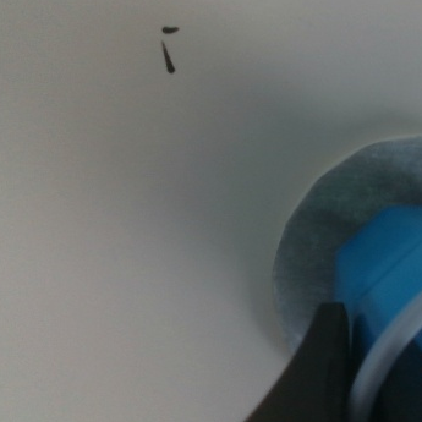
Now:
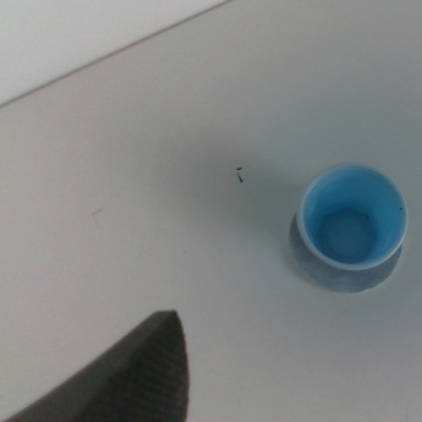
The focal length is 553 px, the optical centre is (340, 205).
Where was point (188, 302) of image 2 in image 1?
[9, 334]
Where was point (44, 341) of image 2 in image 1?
out of view
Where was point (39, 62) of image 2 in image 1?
out of view
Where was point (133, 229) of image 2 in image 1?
out of view
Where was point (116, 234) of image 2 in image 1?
out of view
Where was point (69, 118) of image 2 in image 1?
out of view
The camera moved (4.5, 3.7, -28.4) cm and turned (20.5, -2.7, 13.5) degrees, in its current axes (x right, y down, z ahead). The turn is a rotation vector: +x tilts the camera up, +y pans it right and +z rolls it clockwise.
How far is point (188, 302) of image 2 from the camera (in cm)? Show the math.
In image 1: (9, 334)
Lens distortion: small
Without the rotation = (9, 334) rotated by (-20.5, 2.7, -13.5) degrees = (54, 654)
Shift in y = 654 − 302 = 352 px
Pixels from centre = 654 − 205 = 449 px
Depth = (focal length × move down − pixels from centre × move ahead) / shift = (553 × 3.7 − 449 × (-28.4)) / 352 = (2046.1 − (-12751.6)) / 352 = 14797.7 / 352 = 42.0 cm
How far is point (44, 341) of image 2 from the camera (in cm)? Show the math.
In image 1: out of view, so can't triangulate
Depth by eye ≈ 40.8 cm
